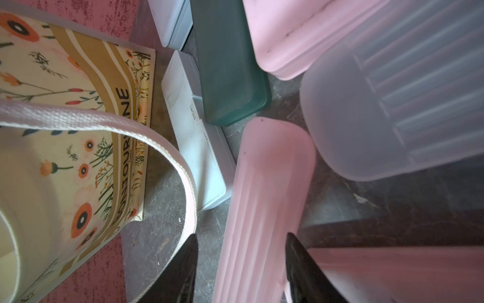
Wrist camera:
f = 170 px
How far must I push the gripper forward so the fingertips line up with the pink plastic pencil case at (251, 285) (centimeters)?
0.8
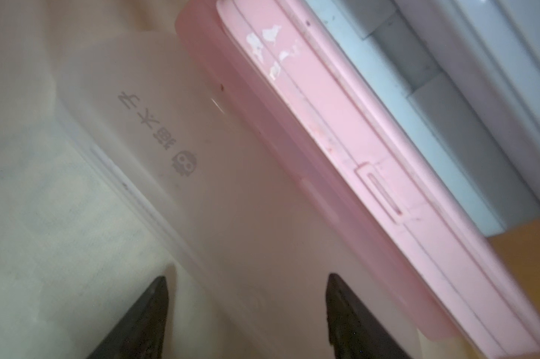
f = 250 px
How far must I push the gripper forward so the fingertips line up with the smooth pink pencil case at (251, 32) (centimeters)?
4.5
